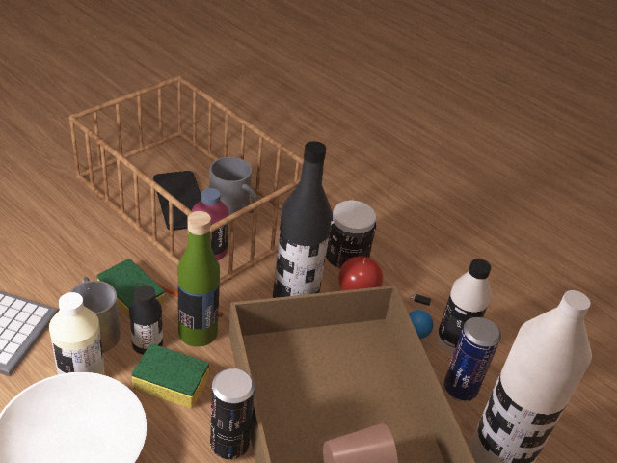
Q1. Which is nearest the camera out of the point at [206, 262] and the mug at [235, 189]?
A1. the point at [206, 262]

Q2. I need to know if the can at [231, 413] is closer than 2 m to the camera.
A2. yes

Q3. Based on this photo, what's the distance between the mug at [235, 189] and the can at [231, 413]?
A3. 0.504 m

